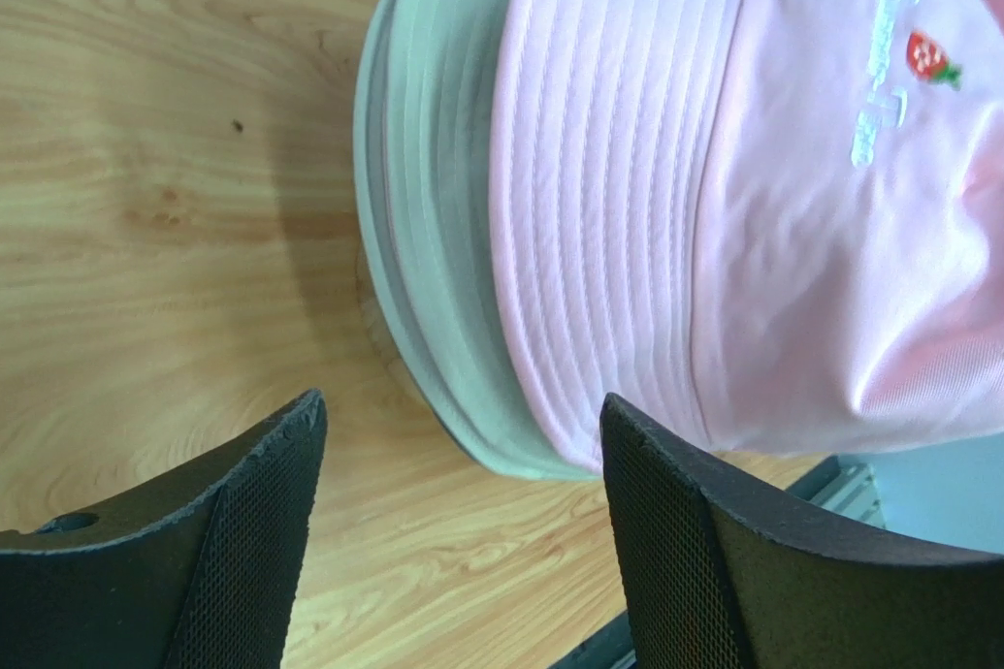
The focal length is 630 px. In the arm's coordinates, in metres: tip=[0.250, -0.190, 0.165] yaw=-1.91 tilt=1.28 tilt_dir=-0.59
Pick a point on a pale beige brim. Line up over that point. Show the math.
Pale beige brim: pixel (432, 218)
Going straight down, the gripper lands at: (224, 458)
Offset right in the picture ≈ 0.004 m
Offset up in the picture ≈ 0.059 m
Picture right, in the arm's axes = (cos(yaw), sin(yaw)) = (cos(-1.91), sin(-1.91)) = (-0.333, -0.943)
Picture up, in the arm's axes = (-sin(yaw), cos(yaw)) = (0.943, -0.333)
Move = offset right × picture right + offset up × picture up = 0.004 × (-0.333, -0.943) + 0.059 × (0.943, -0.333) = (0.054, -0.023) m
New position = tip + move = (0.250, -0.190) + (0.054, -0.023) = (0.304, -0.213) m
Distance to move = √(0.054² + (-0.023)²) = 0.059 m
Lined up to begin with (within 0.02 m)? 0.059 ≥ 0.02, so no
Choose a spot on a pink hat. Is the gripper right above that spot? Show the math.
Pink hat: pixel (738, 218)
Going straight down, the gripper lands at: (224, 458)
Offset right in the picture ≈ 0.073 m
Offset up in the picture ≈ 0.060 m
Picture right, in the arm's axes = (cos(yaw), sin(yaw)) = (cos(-1.91), sin(-1.91)) = (-0.333, -0.943)
Picture up, in the arm's axes = (-sin(yaw), cos(yaw)) = (0.943, -0.333)
Move = offset right × picture right + offset up × picture up = 0.073 × (-0.333, -0.943) + 0.060 × (0.943, -0.333) = (0.032, -0.089) m
New position = tip + move = (0.250, -0.190) + (0.032, -0.089) = (0.282, -0.279) m
Distance to move = √(0.032² + (-0.089)²) = 0.095 m
Lined up (within 0.02 m)? 0.095 ≥ 0.02, so no
